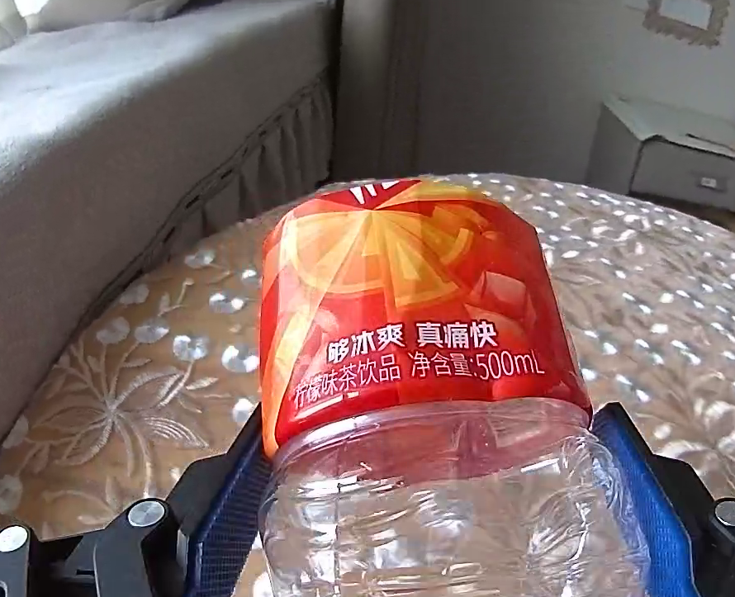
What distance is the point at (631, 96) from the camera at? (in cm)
131.1

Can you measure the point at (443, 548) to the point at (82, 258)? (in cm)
34.1

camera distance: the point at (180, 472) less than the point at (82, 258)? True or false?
True.

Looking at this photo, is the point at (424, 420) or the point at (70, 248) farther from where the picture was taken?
point at (70, 248)

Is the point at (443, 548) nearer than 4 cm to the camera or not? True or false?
False.

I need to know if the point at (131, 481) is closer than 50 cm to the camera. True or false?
True.

